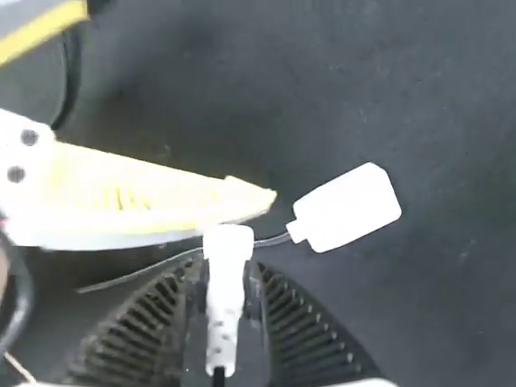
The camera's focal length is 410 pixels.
### What's the camera's distance to the black table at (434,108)? In cm, please. Round it.
21 cm

### Can the hand, opened 8 cm, get around the squarish white block? (yes/no)
Yes

### Please identify which of the slim white plug and the squarish white block is nearest the camera.
The slim white plug

### Sanity check: how long is the squarish white block really? In cm, please. Round it.
6 cm

### The black table from the squarish white block at (346,208), distance? In cm, please. Round it.
7 cm

